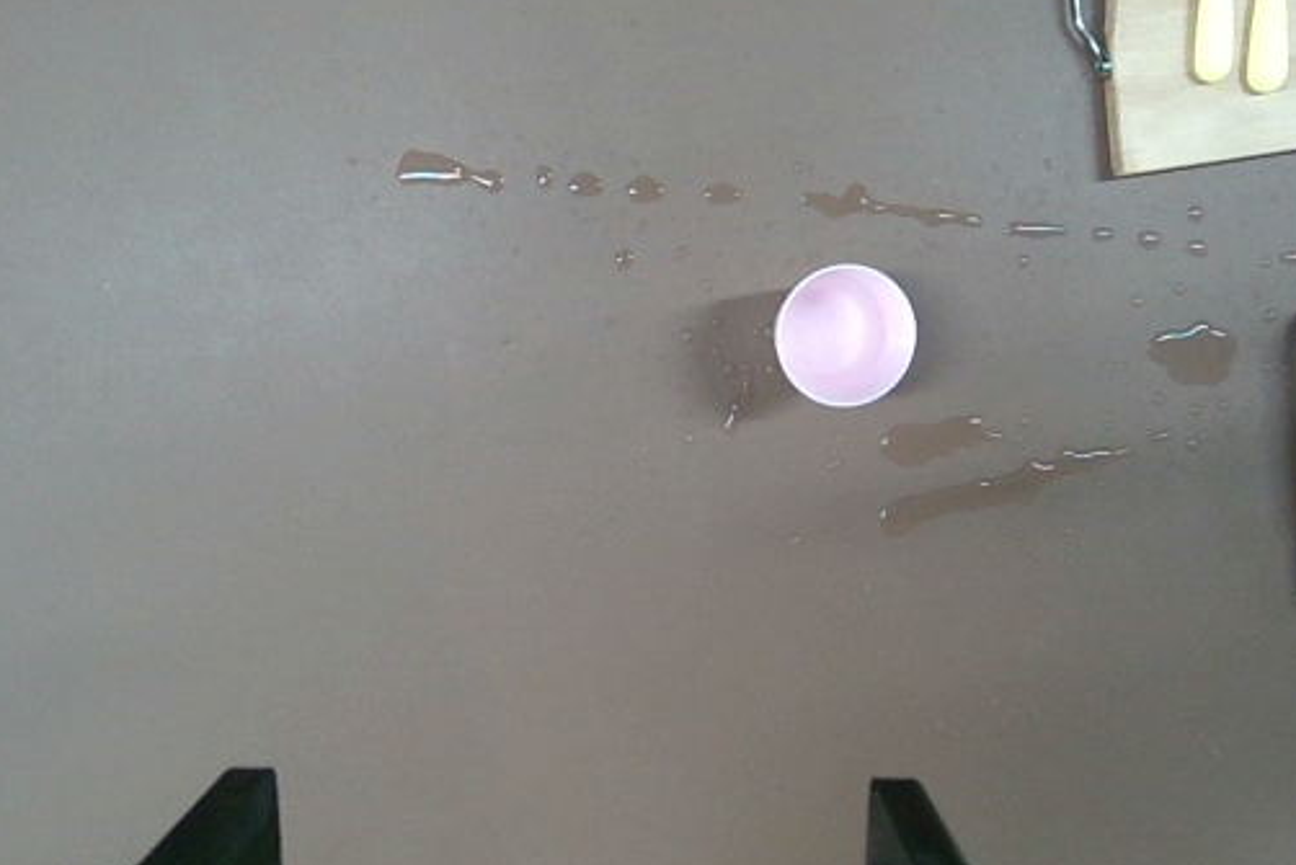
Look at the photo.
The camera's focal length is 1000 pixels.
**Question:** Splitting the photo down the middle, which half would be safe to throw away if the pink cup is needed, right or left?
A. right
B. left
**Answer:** B

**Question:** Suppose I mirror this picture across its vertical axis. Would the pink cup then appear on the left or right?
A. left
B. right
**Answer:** A

